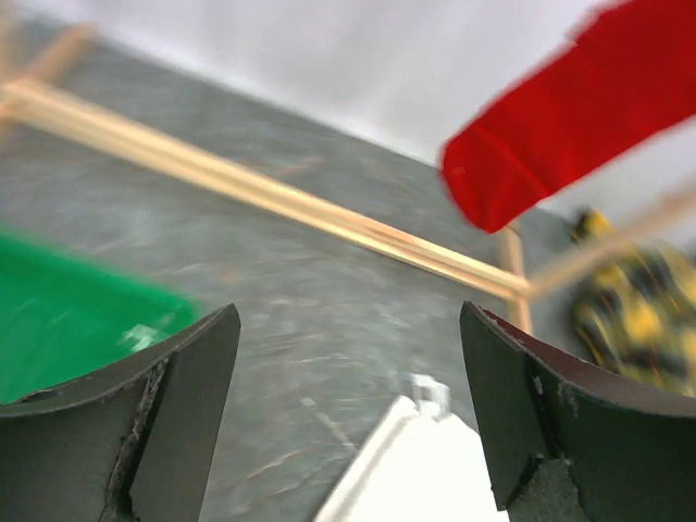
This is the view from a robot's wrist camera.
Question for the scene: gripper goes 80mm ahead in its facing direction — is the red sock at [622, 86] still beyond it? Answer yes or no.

yes

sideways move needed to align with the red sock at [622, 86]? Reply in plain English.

It's 159mm right.

